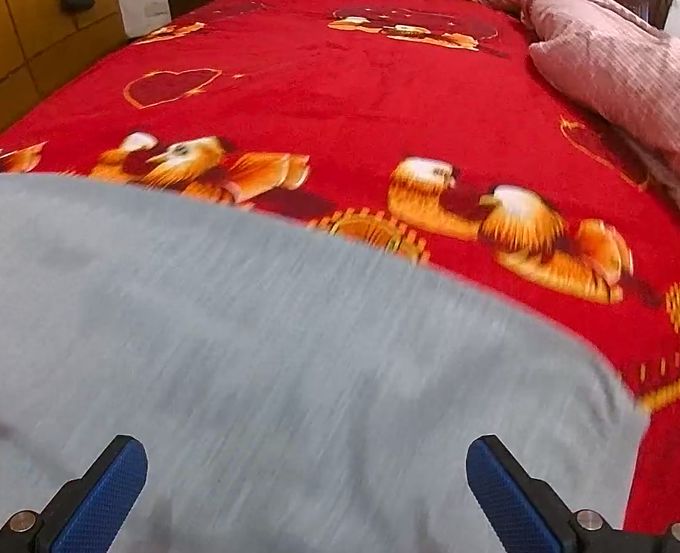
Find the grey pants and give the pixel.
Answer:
(243, 345)
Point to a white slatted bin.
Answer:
No white slatted bin visible.
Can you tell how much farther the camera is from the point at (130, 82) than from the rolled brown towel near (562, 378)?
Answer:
Not found.
